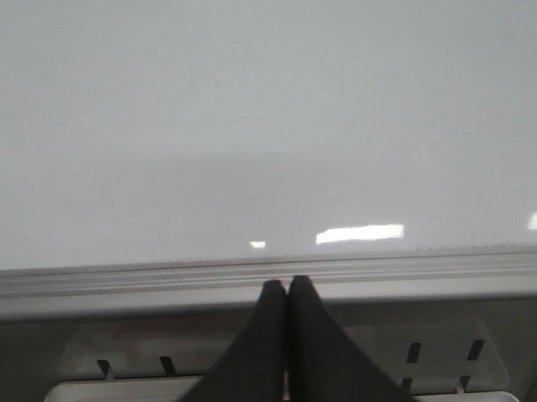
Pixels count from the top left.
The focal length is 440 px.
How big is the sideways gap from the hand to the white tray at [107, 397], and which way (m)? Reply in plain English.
Seen from the wrist camera, the white tray at [107, 397] is offset from the fingertips by 0.119 m left.
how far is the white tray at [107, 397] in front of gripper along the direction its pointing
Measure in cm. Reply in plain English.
The forward distance from the fingertips along the tool axis to the white tray at [107, 397] is 12.9 cm.
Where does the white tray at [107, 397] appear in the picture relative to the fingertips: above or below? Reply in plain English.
The white tray at [107, 397] appears below the fingertips in the picture.
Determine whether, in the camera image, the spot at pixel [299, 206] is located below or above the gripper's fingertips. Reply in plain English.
The spot at pixel [299, 206] appears above the gripper's fingertips in the camera image.
